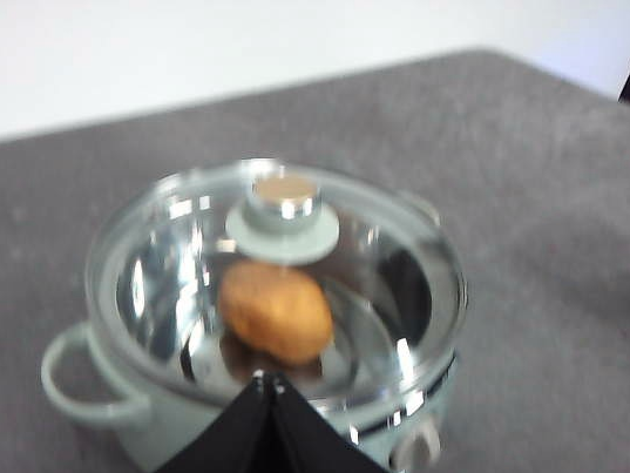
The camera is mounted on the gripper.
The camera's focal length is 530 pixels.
- If the picture were rotated 270 degrees clockwise, would the orange-brown oval potato appear below or above the lid?
- below
- If x runs from the photo's left edge rightward, is the orange-brown oval potato's x minus the lid's x negative?
- yes
